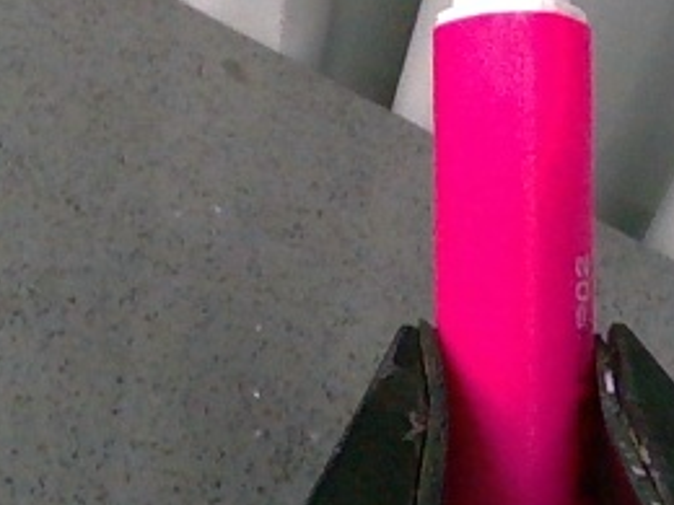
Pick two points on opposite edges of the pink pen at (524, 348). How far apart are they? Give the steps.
Real size ≈ 1.3 cm
Edges: (441, 348), (589, 348)
Size in pixels = 589 - 441 = 148 px
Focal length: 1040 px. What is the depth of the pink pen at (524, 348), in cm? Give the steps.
Depth = focal length × real size / size in pixels = 1040 × 1.3 / 148 = 9.1 cm
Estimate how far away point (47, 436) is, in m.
0.29
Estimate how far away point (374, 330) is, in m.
0.35
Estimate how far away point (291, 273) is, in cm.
36.1
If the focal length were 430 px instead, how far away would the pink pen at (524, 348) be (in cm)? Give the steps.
Depth = focal length × real size / size in pixels = 430 × 1.3 / 148 = 3.8 cm
